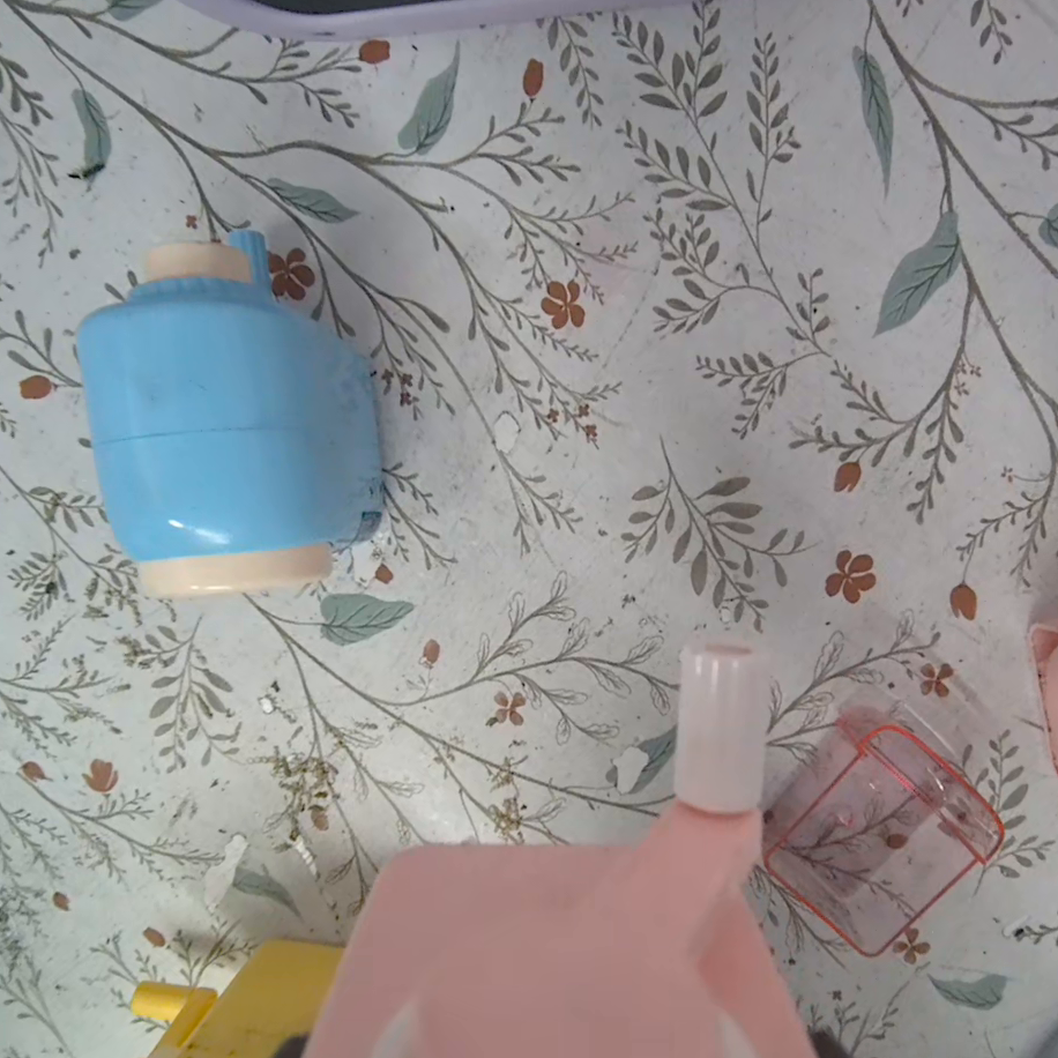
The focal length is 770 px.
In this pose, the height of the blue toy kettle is nine centimetres.
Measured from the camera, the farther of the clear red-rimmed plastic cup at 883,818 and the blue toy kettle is the clear red-rimmed plastic cup.
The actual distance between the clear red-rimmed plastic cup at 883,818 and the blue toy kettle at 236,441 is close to twenty-three centimetres.
